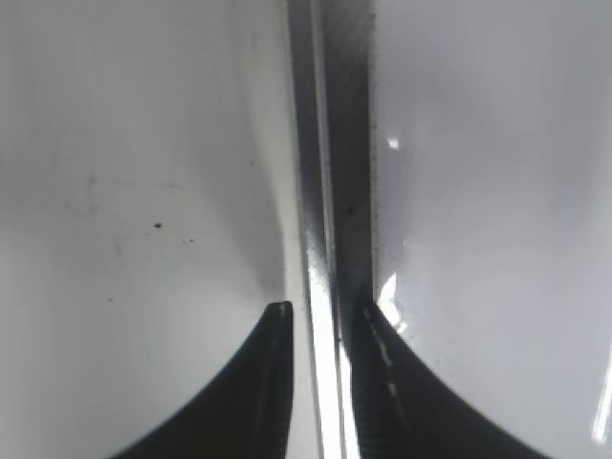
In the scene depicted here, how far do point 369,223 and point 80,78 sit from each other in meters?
0.076

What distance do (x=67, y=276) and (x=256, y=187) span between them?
5.8 centimetres

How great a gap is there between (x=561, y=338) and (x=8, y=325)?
0.154 meters

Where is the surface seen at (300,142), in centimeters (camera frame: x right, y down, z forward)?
(-0.1, -1.7, 11.3)

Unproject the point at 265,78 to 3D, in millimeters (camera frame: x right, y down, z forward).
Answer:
(-9, -31, 108)

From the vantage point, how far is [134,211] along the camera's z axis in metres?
0.120

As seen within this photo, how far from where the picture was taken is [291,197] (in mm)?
118

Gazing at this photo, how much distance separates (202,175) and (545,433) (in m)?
0.127

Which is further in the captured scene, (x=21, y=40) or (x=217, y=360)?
(x=217, y=360)

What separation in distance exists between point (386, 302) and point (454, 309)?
0.019 meters

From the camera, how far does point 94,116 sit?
111 millimetres

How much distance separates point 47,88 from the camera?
0.357ft

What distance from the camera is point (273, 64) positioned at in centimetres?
10.6

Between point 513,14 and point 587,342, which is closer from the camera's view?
point 513,14

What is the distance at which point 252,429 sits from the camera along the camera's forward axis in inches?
2.67

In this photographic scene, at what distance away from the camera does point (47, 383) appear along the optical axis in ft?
0.466

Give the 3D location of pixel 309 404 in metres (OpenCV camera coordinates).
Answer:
(0.001, 0.057, 0.142)

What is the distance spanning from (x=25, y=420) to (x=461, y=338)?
131 millimetres

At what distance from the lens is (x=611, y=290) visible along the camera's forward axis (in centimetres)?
12.4

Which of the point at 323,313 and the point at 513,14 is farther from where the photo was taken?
the point at 323,313

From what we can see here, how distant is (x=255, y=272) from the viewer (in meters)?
0.127
